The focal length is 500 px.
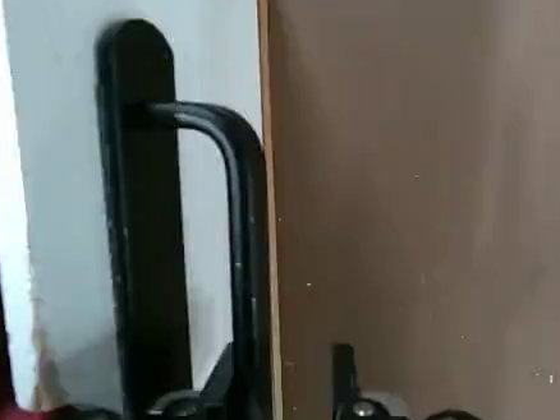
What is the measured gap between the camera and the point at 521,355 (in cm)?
25.4

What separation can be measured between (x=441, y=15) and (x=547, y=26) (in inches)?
1.97

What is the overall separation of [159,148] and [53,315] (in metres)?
0.05

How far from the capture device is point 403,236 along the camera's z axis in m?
0.27

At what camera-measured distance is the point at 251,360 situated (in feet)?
0.40

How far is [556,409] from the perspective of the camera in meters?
0.25

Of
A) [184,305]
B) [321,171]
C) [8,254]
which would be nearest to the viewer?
[8,254]

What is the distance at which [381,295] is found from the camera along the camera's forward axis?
27.5 cm

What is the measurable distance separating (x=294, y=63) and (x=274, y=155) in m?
0.05

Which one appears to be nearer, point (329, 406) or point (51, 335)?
point (51, 335)

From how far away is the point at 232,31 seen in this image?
0.753ft

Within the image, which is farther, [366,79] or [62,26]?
[366,79]

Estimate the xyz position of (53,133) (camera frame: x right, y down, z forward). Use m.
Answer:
(-0.048, -0.016, 0.110)

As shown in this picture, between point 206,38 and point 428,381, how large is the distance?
21.3cm

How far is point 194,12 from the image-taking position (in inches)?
6.22

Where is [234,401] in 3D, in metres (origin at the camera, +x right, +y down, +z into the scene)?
(-0.011, 0.048, 0.125)

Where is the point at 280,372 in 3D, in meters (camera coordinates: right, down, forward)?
(0.001, 0.099, 0.303)

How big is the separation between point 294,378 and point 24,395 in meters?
0.21

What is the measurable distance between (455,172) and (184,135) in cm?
15.3

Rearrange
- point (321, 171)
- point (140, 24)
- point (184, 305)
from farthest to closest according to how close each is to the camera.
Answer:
point (321, 171), point (184, 305), point (140, 24)

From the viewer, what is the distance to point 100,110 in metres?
0.12

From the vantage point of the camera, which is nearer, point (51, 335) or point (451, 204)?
point (51, 335)

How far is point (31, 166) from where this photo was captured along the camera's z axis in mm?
105
